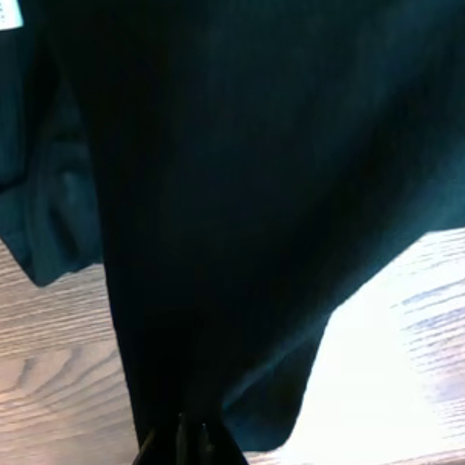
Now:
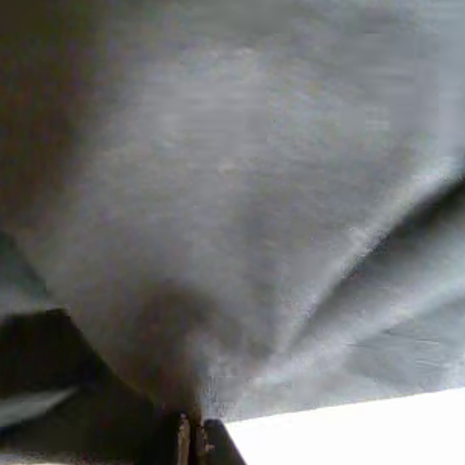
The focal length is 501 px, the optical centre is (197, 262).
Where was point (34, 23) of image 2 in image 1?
[111, 3]
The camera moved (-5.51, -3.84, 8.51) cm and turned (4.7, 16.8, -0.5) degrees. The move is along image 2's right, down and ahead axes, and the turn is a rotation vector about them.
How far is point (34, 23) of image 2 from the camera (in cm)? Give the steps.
Same point in image 1: (111, 3)
Lens distortion: small
Corrected for the turn = (111, 3) rotated by (-4.7, -16.8, 0.5) degrees = (-44, 30)
Parallax in x = -44 - 34 = -78 px
Pixels from centre = -44 - 197 = -241 px
Depth = (focal length * move right - pixels from centre * move ahead) / parallax = (501 * (-5.51) - (-241) * 8.51) / (-78) = (-2760.51 - (-2050.91)) / (-78) = -709.6 / (-78) = 9.1 cm
